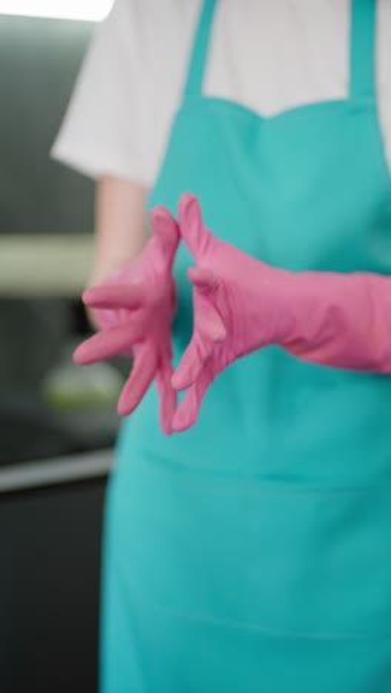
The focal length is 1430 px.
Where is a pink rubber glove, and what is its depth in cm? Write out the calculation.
Location: (139, 320)
Endpoints: (131, 412), (154, 211)
Size in the image = √((154 − 131)² + (412 − 211)²) = 202 px
Real size ≈ 17.0 cm
Depth = focal length × real size / size in the image = 1430 × 17.0 / 202 = 120.3 cm
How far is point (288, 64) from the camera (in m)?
1.37
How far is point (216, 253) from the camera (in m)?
1.19
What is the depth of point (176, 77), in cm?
143.8
